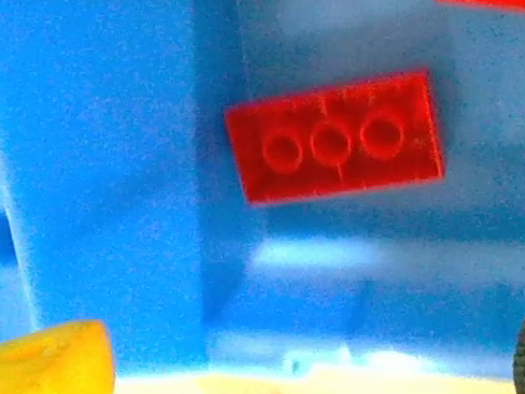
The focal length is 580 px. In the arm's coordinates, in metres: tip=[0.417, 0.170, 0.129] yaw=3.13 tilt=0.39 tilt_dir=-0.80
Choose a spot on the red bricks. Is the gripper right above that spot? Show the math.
Red bricks: at (334, 138)
Spot straight below the gripper: (393, 196)
Offset right in the image ≈ -0.019 m
Offset up in the image ≈ 0.016 m
Image right, in the arm's axes = (cos(yaw), sin(yaw)) = (cos(3.13), sin(3.13)) = (-1.000, 0.012)
Image up, in the arm's axes = (-sin(yaw), cos(yaw)) = (-0.012, -1.000)
Move = offset right · image right + offset up · image up = -0.019 · (-1.000, 0.012) + 0.016 · (-0.012, -1.000) = (0.019, -0.016) m
New position = tip + move = (0.417, 0.170) + (0.019, -0.016) = (0.436, 0.154) m
Length of the move = √(0.019² + (-0.016)²) = 0.025 m
Lined up (within 0.02 m)? 0.025 ≥ 0.02, so no
